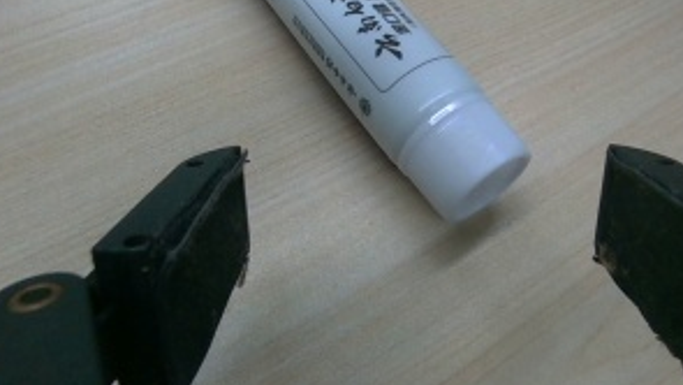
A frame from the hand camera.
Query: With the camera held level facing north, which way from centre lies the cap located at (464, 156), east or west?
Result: east
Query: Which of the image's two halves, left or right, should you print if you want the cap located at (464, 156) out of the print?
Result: left
